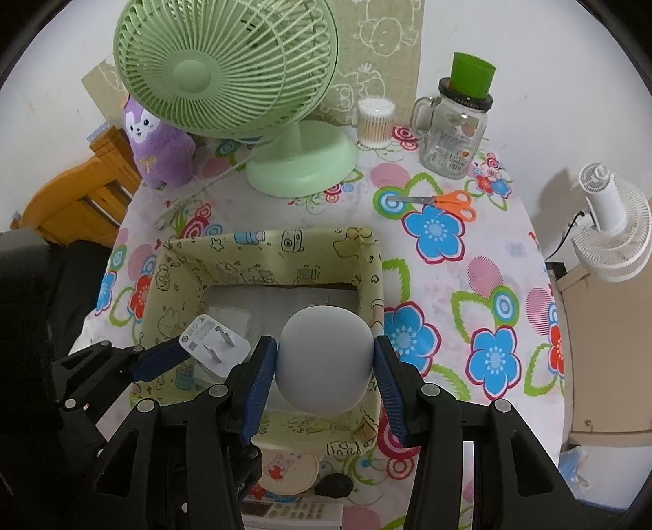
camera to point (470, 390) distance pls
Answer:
21.2 cm
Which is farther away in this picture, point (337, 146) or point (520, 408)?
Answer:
point (337, 146)
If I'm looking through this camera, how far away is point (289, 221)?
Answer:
31.1 cm
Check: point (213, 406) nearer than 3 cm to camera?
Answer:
no
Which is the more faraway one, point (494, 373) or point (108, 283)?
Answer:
point (108, 283)
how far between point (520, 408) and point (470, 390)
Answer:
8.0 cm
